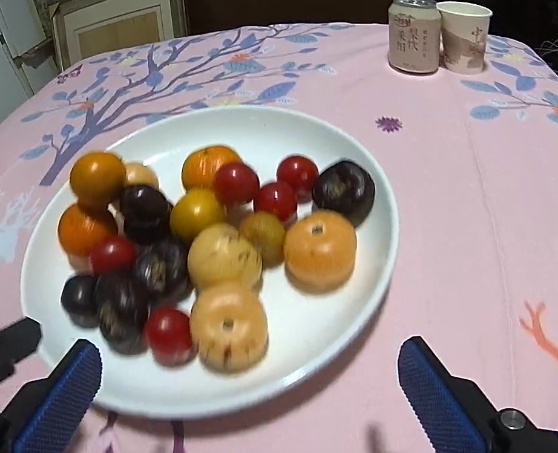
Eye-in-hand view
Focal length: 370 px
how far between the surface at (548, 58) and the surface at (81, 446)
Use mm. 1478 mm
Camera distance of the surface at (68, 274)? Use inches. 9.5 in
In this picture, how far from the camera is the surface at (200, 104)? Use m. 0.408 m
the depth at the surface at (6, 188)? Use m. 0.349 m
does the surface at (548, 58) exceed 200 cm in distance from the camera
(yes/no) no
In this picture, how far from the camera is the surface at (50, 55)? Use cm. 133.9 cm
